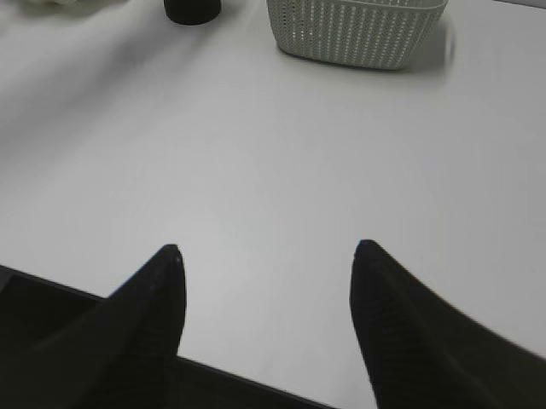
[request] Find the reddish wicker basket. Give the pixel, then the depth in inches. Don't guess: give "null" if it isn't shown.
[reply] null
